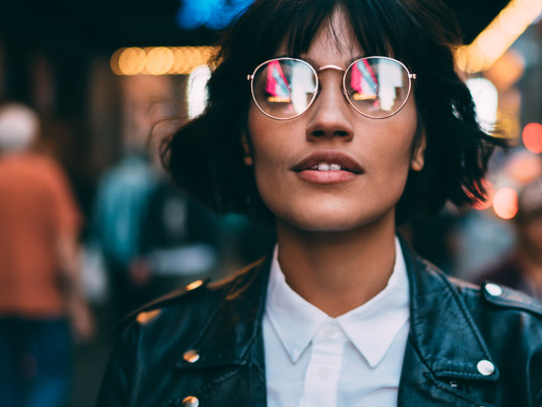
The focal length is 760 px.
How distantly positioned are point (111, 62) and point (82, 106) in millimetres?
1752

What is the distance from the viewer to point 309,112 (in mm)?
1654

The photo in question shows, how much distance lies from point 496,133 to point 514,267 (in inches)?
84.7

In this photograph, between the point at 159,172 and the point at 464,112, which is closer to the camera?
the point at 464,112

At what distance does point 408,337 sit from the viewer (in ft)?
5.58

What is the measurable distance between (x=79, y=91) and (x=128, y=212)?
7750 mm

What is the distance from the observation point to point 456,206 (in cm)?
212

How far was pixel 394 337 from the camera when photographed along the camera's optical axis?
5.70 ft

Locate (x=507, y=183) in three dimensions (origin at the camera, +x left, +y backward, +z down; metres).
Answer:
(-5.25, -16.59, -0.45)

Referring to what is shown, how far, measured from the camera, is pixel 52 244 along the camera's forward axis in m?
5.13

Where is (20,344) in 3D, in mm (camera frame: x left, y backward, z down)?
(1592, -5016, 898)

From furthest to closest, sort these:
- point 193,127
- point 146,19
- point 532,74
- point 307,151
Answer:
1. point 532,74
2. point 146,19
3. point 193,127
4. point 307,151

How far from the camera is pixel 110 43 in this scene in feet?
44.2

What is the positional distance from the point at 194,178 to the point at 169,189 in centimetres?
460

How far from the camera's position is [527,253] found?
4.04 meters

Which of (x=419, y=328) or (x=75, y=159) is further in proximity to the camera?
(x=75, y=159)

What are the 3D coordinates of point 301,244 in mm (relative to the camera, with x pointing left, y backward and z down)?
(-70, -1779, 95)

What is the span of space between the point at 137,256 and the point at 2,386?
1.90 m

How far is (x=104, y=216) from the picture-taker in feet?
22.3

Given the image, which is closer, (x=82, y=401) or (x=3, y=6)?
(x=82, y=401)

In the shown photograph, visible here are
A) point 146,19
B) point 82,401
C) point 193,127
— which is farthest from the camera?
point 146,19

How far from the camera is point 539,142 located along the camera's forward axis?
24527 millimetres

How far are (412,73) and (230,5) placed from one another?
0.61 m
